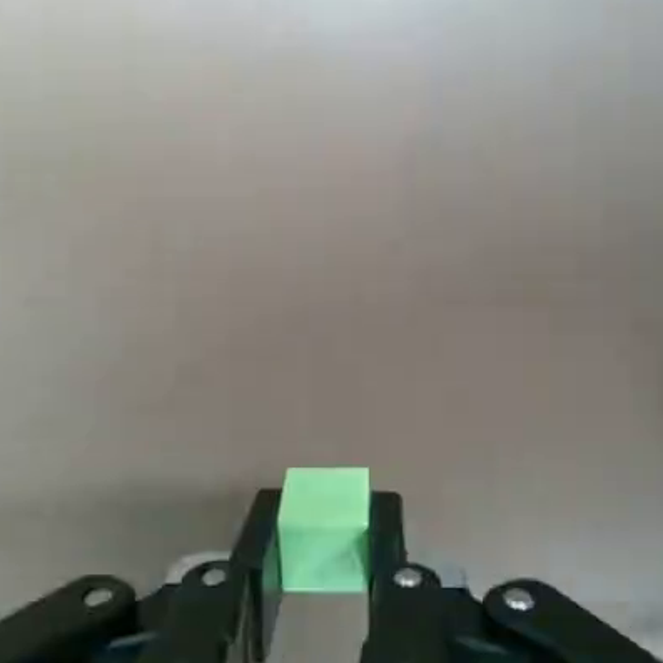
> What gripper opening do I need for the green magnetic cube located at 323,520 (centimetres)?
2 cm.
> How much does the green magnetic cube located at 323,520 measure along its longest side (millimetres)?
26 mm.
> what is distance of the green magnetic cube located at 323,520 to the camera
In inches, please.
5 in.
